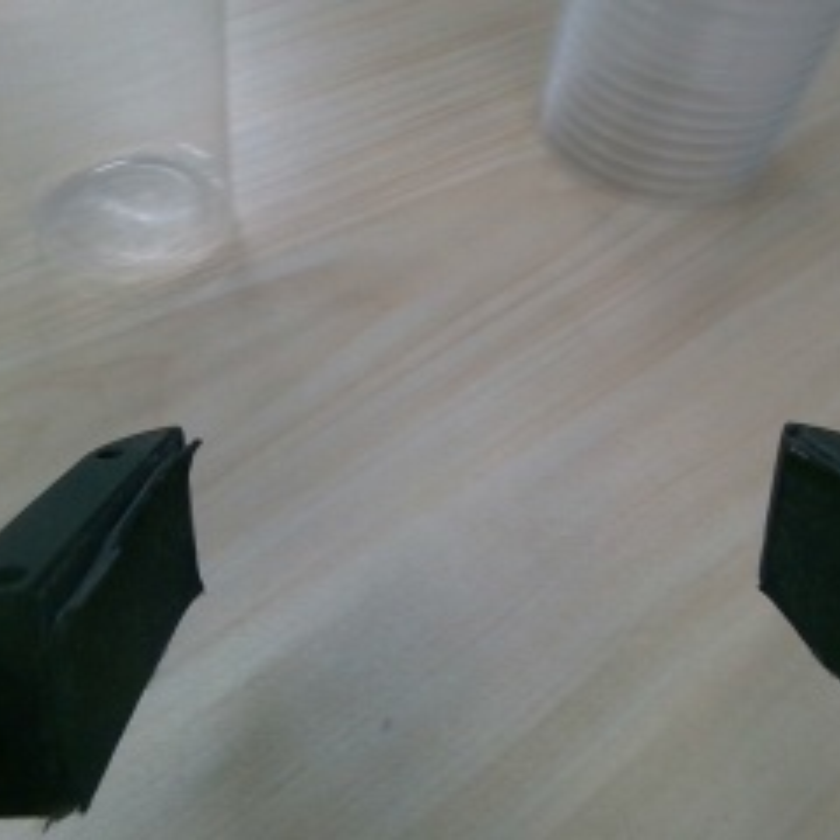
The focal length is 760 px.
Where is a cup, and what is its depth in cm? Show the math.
Position in the image: (680, 75)
Edges: (544, 99), (799, 99)
Span in the image = 799 - 544 = 255 px
Real span ≈ 6.7 cm
Depth = focal length × real span / span in the image = 760 × 6.7 / 255 = 20.0 cm
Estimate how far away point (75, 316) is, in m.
0.176
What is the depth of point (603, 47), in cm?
19.0
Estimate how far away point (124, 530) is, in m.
0.078
